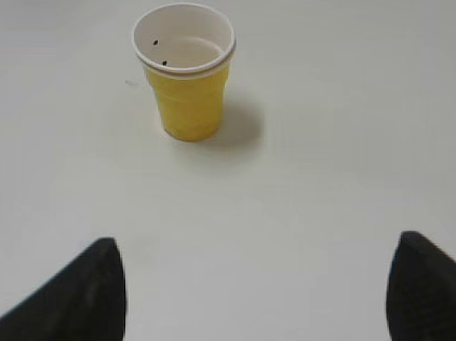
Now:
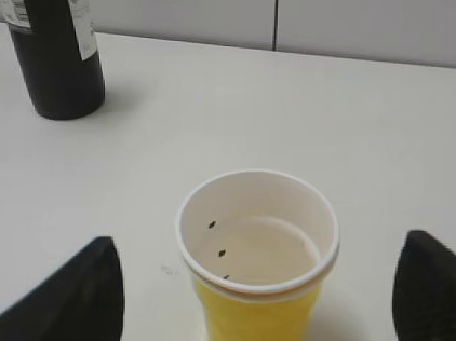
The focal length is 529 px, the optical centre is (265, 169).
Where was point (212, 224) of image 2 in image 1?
[155, 43]
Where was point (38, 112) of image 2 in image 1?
out of view
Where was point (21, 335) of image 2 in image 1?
on the gripper
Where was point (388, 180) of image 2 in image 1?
[286, 16]
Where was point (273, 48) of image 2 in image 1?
out of view
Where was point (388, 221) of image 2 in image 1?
[284, 44]
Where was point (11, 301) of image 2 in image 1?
[23, 107]
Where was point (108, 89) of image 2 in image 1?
out of view
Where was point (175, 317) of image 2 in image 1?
[138, 111]
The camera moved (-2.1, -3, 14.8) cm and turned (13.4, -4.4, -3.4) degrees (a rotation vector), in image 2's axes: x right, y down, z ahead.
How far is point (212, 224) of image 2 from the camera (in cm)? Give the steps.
Same point in image 1: (155, 43)
Lens distortion: small
Without the rotation = (155, 43) rotated by (-13.4, 4.4, 3.4) degrees = (203, 165)
Disparity in y = 165 − 224 = -59 px
Pixels from centre = 165 − 169 = -4 px
Depth = (focal length × move down − pixels from centre × move ahead) / disparity = (529 × (-3) − (-4) × 14.8) / (-59) = (-1587 − (-59.2)) / (-59) = -1527.8 / (-59) = 25.9 cm
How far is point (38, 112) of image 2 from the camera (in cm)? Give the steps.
Same point in image 1: out of view, so can't triangulate
Depth by eye ≈ 42.1 cm
